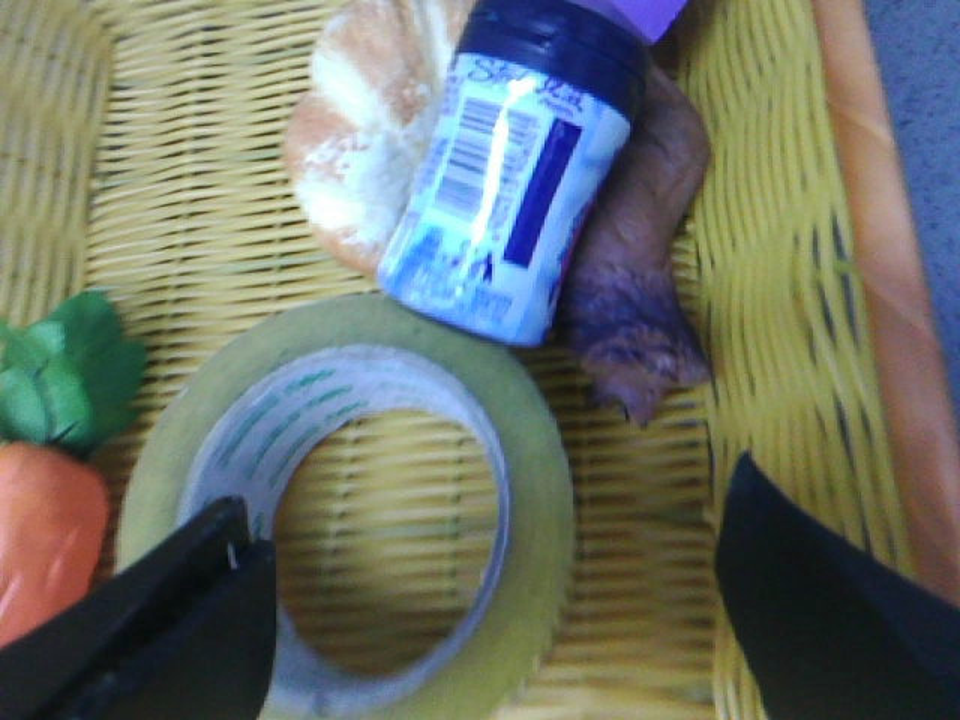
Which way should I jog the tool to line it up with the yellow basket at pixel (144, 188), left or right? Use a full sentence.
To reach the yellow basket at pixel (144, 188), the hand has to go left.
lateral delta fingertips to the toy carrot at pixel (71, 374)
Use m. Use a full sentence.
Lining my fingers up with the toy carrot at pixel (71, 374) takes a sideways move of 0.123 metres left.
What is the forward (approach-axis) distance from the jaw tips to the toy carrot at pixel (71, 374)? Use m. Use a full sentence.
In the pointing direction, the distance still to close between the jaws and the toy carrot at pixel (71, 374) is 0.104 metres.
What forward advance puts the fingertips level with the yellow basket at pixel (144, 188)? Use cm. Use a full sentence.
Measured along the approach axis, the fingertips are short of the yellow basket at pixel (144, 188) by 18.2 centimetres.
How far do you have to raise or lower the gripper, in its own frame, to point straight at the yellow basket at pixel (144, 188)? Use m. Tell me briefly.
Move 0.027 metres up.
